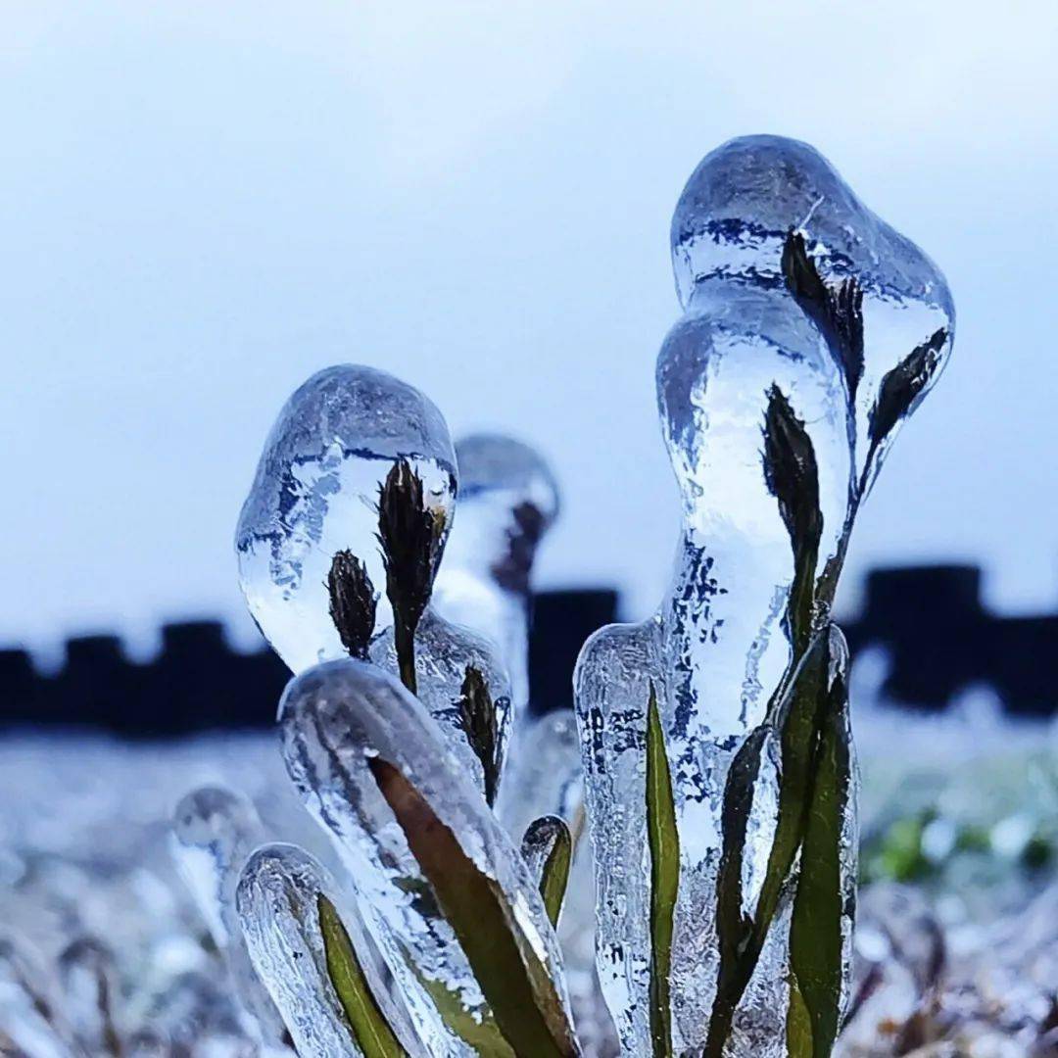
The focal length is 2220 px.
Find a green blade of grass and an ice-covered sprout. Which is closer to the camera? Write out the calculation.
Green blade of grass: pixel (550, 860), depth ≈ 24.6 cm
Ice-covered sprout: pixel (362, 542), depth ≈ 21.3 cm
Comparison: 21.3 < 24.6
Closer: ice-covered sprout
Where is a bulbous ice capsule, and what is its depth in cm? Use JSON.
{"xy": [747, 595], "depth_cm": 20.3}
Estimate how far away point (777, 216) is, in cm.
20.0
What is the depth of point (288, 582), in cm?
21.3
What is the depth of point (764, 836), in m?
0.21
